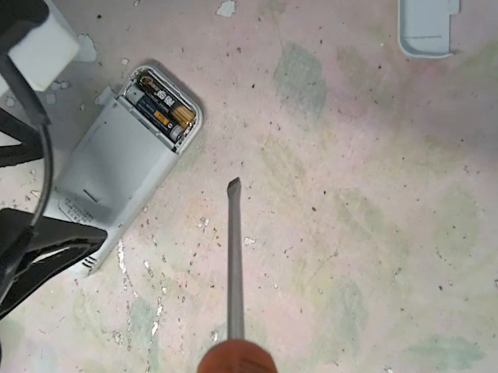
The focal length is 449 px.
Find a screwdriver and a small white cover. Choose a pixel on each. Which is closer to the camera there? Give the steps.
Screwdriver: pixel (236, 343), depth ~ 9.8 cm
Small white cover: pixel (427, 1), depth ~ 26.2 cm
Depths: 9.8 < 26.2
Answer: screwdriver
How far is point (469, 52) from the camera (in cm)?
26.1
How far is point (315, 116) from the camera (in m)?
0.28
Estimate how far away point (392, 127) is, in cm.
27.0
